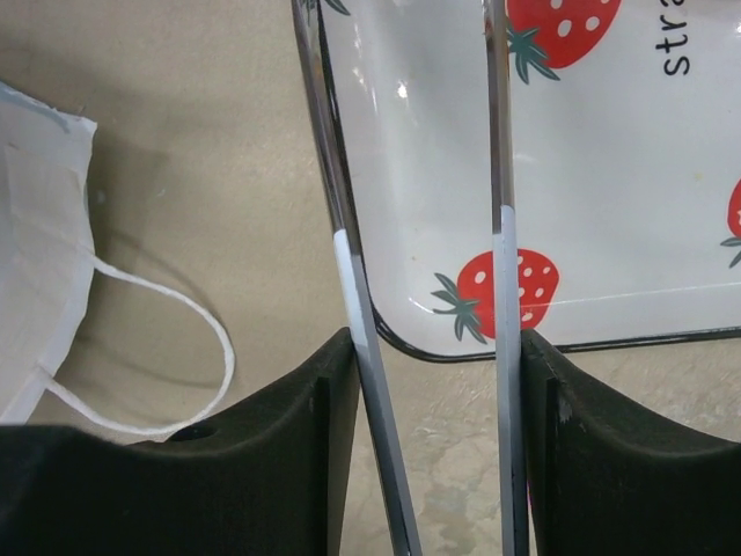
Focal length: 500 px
Ignoring left-right and up-down, how far ahead of the fingers along the approach axis is the strawberry-print tray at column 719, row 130? ~0.117 m.
